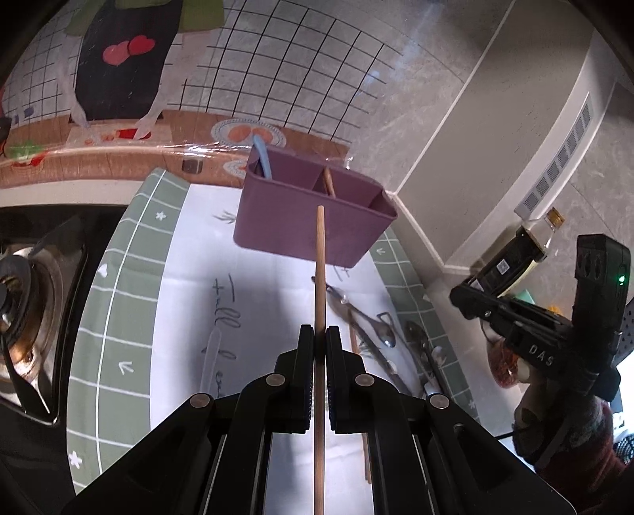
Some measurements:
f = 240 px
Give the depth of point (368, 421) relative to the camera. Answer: About 66 millimeters
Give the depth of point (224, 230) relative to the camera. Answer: About 302 millimeters
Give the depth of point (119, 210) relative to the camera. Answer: About 238 millimeters
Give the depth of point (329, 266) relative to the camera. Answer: About 339 millimeters
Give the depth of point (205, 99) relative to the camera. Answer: About 251 millimeters
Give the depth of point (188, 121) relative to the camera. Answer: About 268 millimeters
